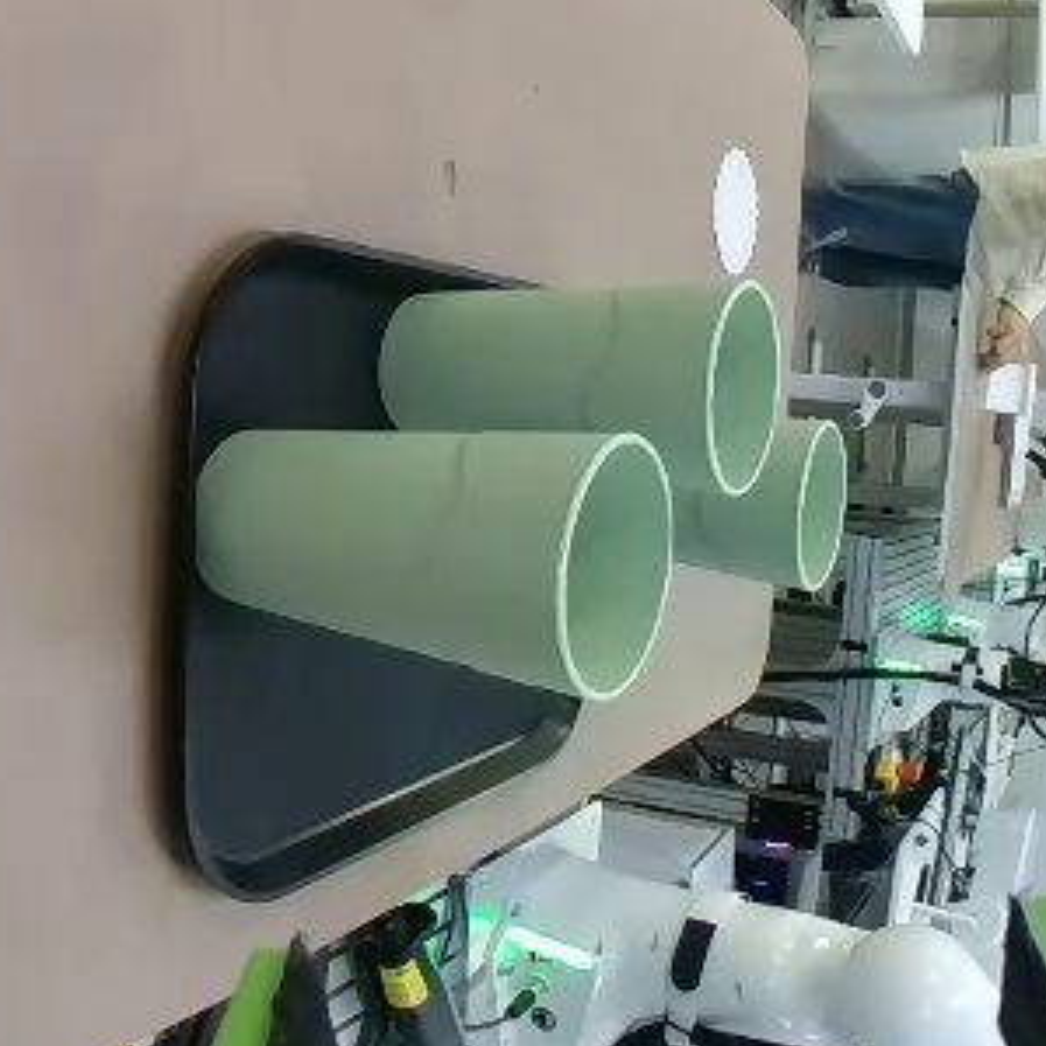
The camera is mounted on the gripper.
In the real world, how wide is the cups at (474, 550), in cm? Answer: around 7.4 cm
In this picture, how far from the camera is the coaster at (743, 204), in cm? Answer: around 95.8 cm
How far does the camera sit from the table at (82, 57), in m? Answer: around 0.365 m
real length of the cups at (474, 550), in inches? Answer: around 6.8 in
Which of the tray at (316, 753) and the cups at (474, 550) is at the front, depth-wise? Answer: the cups
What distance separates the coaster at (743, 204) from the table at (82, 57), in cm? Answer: around 64.6 cm
